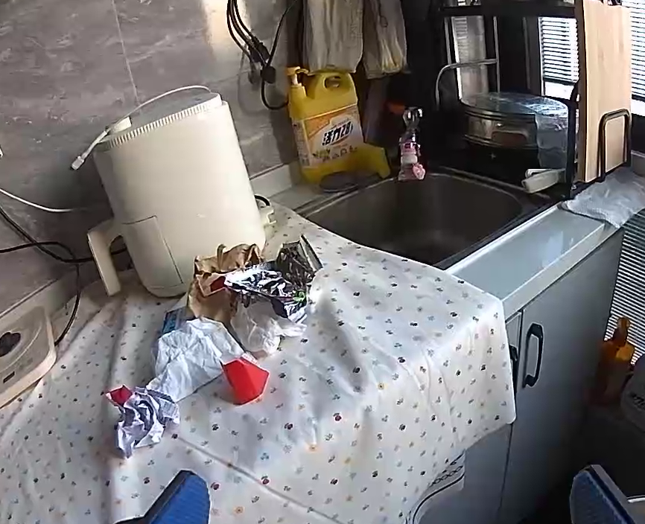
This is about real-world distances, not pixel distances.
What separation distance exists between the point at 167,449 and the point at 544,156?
2.325 ft

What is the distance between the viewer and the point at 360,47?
0.853 metres

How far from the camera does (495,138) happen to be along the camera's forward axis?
0.768 meters

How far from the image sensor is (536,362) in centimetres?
61.0

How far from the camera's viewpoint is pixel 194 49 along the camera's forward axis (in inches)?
30.19

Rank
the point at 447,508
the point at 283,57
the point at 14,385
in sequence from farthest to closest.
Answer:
the point at 283,57 > the point at 447,508 > the point at 14,385

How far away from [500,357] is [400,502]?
0.207 metres

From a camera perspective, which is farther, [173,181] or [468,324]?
[173,181]

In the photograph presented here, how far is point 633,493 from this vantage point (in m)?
0.869

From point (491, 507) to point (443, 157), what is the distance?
72.6 cm

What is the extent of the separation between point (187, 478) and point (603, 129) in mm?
739

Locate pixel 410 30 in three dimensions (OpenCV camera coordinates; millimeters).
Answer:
(168, -505, 882)

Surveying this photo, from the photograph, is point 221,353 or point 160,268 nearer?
point 221,353

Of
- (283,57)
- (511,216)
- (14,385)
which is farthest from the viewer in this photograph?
(283,57)

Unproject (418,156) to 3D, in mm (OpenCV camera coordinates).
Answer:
(163, -188, 778)

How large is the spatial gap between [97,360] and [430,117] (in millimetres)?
719

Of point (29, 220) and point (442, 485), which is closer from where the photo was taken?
point (442, 485)

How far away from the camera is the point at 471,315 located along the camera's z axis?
1.577 feet

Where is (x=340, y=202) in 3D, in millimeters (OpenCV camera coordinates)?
(31, -112, 850)

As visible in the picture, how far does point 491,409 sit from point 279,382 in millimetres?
267

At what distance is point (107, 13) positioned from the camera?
654 millimetres

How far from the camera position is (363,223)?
2.918ft

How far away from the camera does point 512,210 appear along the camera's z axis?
740 millimetres
